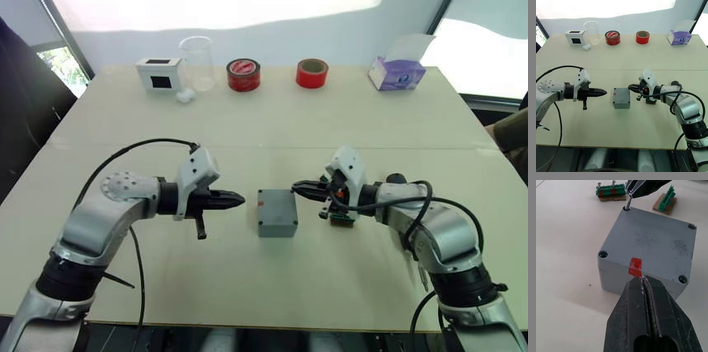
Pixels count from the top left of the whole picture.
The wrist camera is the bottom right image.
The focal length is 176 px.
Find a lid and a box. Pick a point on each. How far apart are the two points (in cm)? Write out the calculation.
Lid: pixel (651, 242), depth ≈ 14.9 cm
Box: pixel (615, 282), depth ≈ 16.1 cm
Difference in the image plane ≈ 4.7 cm
Depth difference = 16.1 - 14.9 = 1.2 cm
Straight-line distance = √(difference in the image plane² + depth difference²) = √(4.7² + 1.2²) = 4.9 cm
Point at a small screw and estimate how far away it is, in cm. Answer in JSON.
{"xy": [628, 202], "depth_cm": 16.8}
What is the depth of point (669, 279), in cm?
13.0
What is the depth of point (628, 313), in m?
0.064
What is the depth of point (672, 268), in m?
0.135
